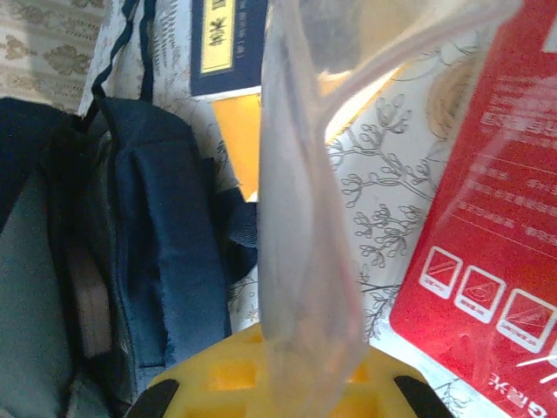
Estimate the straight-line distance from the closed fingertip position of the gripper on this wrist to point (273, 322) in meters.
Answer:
0.009

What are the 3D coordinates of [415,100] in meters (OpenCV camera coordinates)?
(0.061, -0.049, 0.152)

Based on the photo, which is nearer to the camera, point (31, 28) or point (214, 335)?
point (214, 335)

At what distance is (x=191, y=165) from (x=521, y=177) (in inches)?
7.59

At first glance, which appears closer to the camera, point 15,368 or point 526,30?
point 526,30

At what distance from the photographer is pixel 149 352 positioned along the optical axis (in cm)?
21.0

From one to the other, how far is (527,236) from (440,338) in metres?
0.055

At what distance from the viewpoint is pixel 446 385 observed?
0.479 ft

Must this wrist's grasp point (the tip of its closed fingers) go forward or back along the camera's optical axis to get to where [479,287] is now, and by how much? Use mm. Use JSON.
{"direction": "forward", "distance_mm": 36}

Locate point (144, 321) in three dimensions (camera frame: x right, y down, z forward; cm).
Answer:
(-8.4, 7.0, 20.9)

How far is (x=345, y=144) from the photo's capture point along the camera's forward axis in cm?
18.2

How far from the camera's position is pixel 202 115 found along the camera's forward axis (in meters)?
0.292

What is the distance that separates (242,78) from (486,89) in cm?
13.2

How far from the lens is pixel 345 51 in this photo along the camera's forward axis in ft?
0.535

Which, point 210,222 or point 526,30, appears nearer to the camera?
point 526,30

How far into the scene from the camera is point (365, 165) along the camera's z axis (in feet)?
0.569

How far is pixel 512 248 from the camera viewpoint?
12.0 cm

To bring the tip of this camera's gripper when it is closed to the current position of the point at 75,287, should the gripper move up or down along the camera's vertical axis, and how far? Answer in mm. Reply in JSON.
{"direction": "down", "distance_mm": 28}

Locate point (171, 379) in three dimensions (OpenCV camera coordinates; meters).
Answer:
(-0.021, 0.032, 0.063)

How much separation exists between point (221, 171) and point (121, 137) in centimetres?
7.7

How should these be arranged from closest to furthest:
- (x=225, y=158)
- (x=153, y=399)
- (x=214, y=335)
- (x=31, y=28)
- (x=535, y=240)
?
1. (x=153, y=399)
2. (x=535, y=240)
3. (x=214, y=335)
4. (x=225, y=158)
5. (x=31, y=28)

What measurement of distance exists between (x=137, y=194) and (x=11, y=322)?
0.139 meters

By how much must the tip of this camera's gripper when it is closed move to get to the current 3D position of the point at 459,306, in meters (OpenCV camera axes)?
(0.071, 0.004, 0.043)

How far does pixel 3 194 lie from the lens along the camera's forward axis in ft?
0.731

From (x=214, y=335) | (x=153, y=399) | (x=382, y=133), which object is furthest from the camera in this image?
(x=214, y=335)

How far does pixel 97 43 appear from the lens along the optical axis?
1.713 ft

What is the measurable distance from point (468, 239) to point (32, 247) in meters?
0.307
